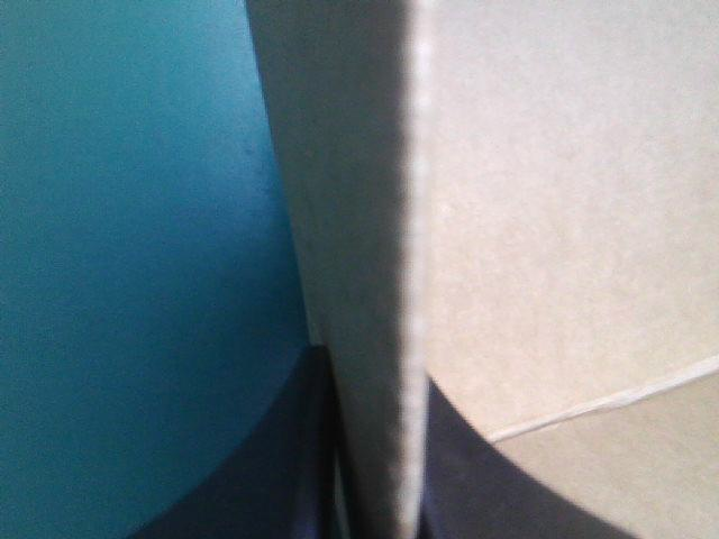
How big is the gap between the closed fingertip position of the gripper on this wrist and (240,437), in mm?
136

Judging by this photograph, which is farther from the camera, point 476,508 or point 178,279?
point 178,279

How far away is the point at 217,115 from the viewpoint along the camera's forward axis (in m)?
0.232

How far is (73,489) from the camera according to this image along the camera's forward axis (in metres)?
0.230

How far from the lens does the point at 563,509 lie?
6.2cm

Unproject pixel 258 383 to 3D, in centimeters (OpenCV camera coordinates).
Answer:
(-4.1, 6.0, 23.6)

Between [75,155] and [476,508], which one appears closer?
[476,508]

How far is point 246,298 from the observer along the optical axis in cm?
23.5

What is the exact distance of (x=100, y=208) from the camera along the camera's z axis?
0.227m

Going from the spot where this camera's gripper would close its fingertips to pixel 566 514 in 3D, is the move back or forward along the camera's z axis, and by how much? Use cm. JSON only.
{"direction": "back", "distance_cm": 5.9}

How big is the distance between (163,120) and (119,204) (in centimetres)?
3.9

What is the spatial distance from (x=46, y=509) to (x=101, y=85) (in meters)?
0.174

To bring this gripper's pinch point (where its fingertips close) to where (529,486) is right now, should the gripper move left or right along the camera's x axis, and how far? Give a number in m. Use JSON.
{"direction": "right", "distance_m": 0.019}

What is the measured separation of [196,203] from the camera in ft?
0.759

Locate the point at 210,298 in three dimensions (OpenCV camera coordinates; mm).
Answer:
(-60, 24, 233)

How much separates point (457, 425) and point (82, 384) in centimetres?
19.4

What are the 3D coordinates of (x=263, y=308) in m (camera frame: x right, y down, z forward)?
(-0.039, 0.028, 0.235)

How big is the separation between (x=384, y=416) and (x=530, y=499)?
1.9cm

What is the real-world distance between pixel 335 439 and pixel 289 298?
14.5 centimetres

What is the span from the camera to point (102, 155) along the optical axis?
22.7 cm

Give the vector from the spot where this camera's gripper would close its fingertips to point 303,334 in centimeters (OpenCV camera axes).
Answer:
(-2.4, 0.8, 11.8)

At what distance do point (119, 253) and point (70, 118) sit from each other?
5.7 centimetres

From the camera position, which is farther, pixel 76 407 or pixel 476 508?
pixel 76 407

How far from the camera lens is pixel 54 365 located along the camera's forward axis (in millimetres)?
227

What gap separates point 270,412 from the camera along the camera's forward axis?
89mm
